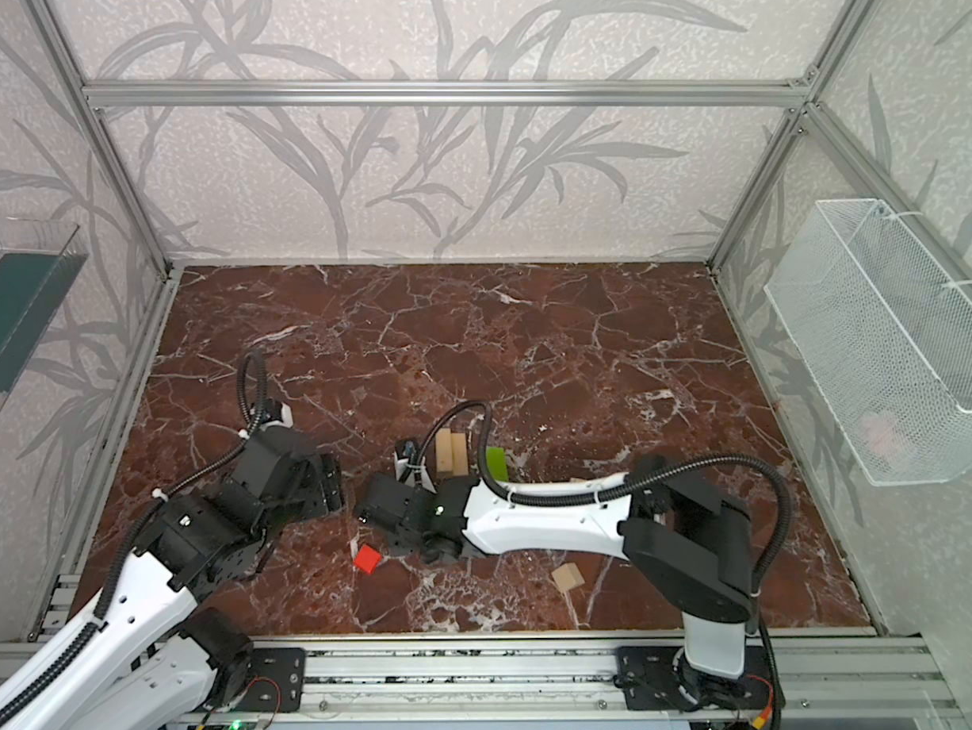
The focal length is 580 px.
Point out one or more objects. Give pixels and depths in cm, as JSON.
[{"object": "small wood cube", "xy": [568, 577], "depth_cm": 82.6}, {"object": "aluminium base rail", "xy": [468, 681], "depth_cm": 76.5}, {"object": "red block", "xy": [367, 558], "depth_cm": 84.9}]
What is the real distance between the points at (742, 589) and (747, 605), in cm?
1.2
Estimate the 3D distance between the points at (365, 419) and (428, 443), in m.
0.243
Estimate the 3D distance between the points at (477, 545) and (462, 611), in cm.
27.0
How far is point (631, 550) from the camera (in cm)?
46.3
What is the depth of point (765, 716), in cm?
71.6
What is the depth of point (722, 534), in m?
0.494
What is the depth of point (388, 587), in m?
0.830
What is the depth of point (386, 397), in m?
1.039
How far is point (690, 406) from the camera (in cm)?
102.2
